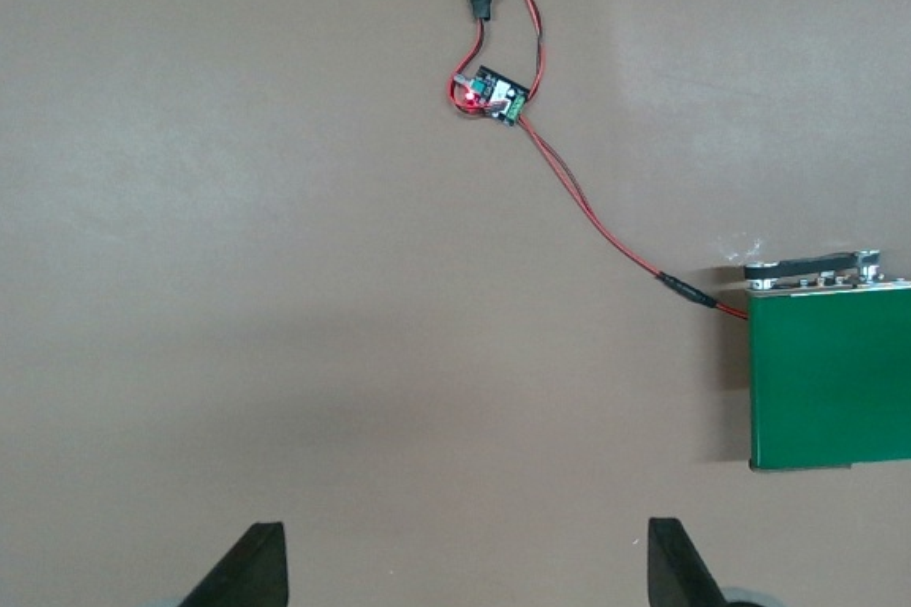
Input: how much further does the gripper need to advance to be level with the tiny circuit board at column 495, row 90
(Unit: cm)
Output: Roughly 39.3 cm
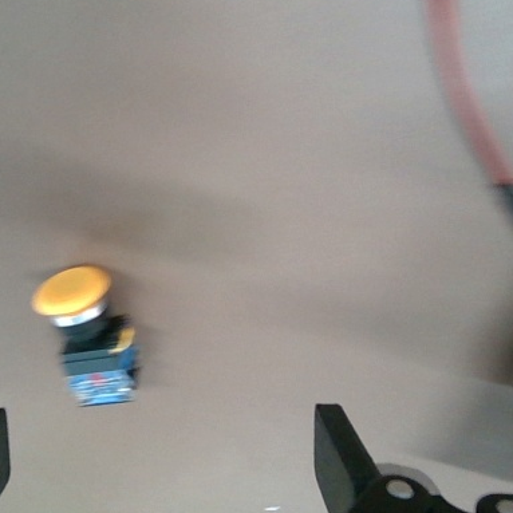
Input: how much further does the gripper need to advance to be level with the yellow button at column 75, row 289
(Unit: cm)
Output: Roughly 11.6 cm
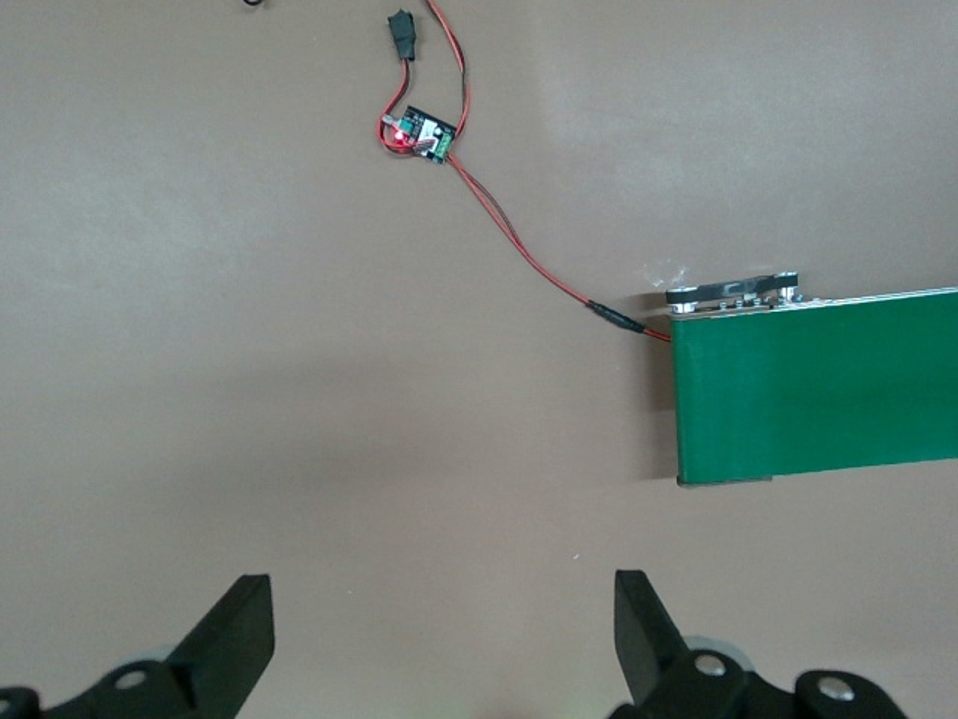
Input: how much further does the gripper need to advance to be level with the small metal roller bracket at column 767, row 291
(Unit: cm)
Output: Roughly 35.4 cm
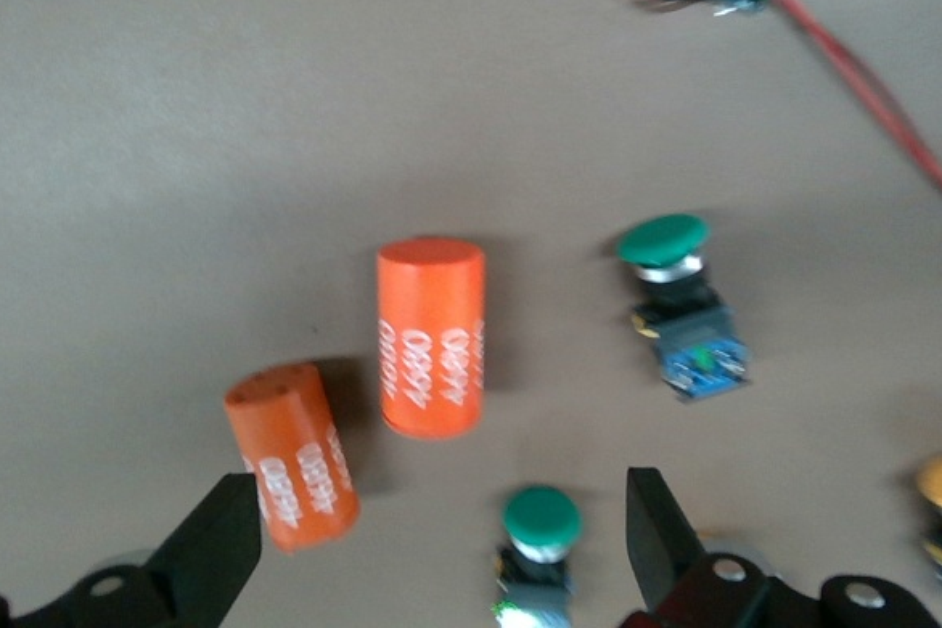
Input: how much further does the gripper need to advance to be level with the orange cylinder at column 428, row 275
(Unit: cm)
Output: Roughly 9.7 cm
